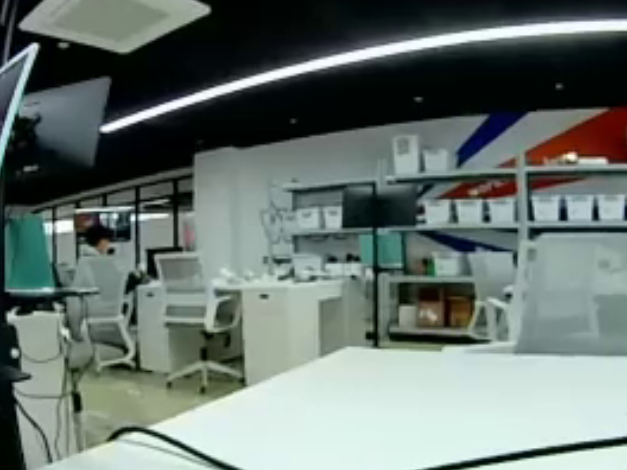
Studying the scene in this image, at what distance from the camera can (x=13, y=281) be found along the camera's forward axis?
1442 millimetres

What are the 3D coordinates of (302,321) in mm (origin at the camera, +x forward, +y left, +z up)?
(3445, 76, -599)

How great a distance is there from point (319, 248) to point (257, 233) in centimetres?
72.0

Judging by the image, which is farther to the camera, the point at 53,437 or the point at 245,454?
the point at 53,437

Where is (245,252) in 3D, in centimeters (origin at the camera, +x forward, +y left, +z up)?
(547.7, 74.2, -18.8)

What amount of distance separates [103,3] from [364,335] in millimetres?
3334

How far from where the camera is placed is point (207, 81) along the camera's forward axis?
14.650ft

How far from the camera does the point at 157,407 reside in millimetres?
2969

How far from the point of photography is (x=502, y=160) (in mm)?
4989

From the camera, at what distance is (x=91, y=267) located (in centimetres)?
250.7

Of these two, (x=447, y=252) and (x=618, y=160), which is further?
(x=447, y=252)

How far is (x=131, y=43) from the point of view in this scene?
3.286m

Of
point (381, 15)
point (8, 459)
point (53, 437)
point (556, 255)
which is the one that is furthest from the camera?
point (381, 15)

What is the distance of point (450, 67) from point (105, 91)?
3.694 metres

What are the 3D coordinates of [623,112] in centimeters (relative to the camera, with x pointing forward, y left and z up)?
(433.5, -311.9, 135.8)

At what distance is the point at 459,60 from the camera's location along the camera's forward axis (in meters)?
4.404

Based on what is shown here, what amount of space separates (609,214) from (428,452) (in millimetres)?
4630

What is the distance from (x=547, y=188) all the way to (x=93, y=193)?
16.362ft

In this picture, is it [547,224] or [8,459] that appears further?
[547,224]

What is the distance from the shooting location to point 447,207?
5106 millimetres

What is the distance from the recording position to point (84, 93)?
1.628 metres

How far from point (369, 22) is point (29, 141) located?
2828mm

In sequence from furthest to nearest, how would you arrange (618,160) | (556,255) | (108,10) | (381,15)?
(618,160) → (381,15) → (108,10) → (556,255)
